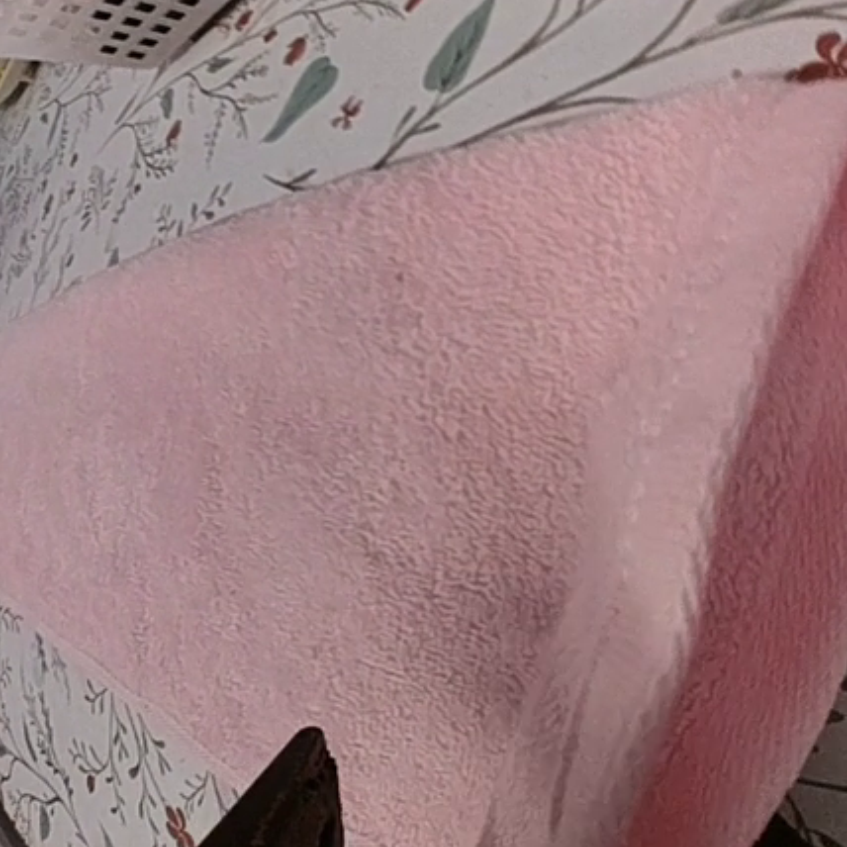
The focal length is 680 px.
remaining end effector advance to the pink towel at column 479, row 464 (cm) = 4.0
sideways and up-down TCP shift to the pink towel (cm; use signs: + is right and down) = -0.2, -2.9
